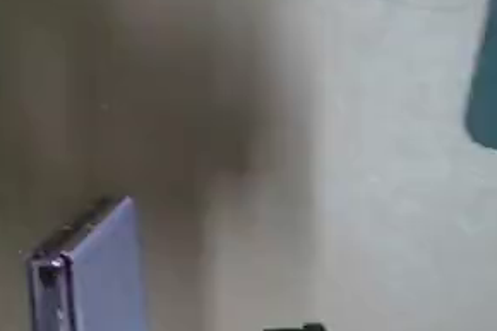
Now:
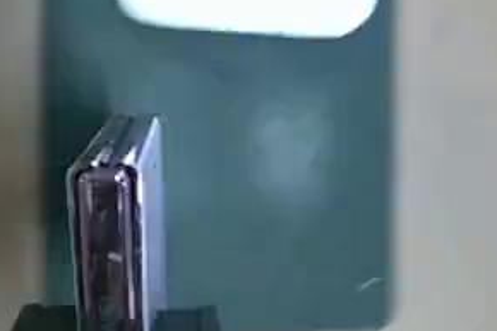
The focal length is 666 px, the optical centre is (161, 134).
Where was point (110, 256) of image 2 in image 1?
moved
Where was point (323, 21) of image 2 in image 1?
out of view
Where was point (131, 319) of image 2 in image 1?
moved
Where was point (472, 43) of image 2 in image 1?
out of view
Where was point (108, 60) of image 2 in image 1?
out of view
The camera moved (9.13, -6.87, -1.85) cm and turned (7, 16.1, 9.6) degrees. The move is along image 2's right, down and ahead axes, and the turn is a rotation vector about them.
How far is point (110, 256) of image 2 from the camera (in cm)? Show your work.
Same point in image 1: it moved, so can't triangulate
Depth by eye: about 12.1 cm
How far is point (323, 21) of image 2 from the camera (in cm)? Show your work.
Same point in image 1: out of view, so can't triangulate
Depth by eye: about 28.6 cm
